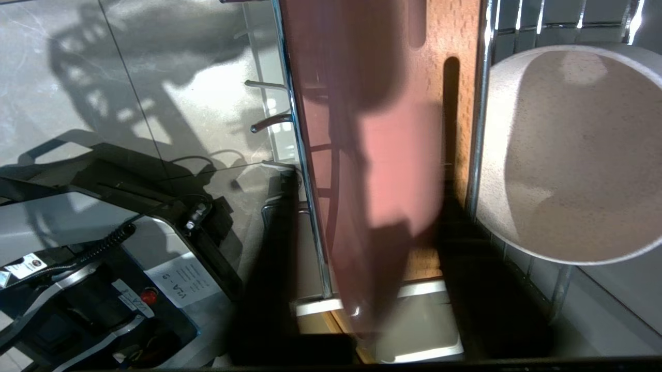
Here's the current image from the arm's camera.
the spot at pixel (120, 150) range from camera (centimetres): 74
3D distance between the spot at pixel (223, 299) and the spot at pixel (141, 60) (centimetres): 50
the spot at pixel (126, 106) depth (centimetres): 70
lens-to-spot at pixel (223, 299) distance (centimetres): 64
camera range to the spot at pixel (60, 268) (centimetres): 60
